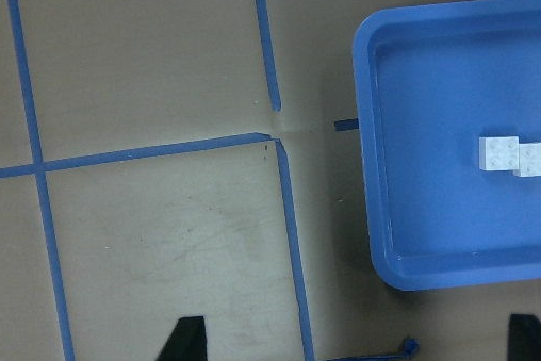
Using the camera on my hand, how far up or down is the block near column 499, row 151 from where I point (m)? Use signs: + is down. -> -0.014
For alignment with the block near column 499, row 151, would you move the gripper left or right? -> right
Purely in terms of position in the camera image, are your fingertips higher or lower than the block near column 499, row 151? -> lower
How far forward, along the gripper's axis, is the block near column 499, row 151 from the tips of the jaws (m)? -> 0.318
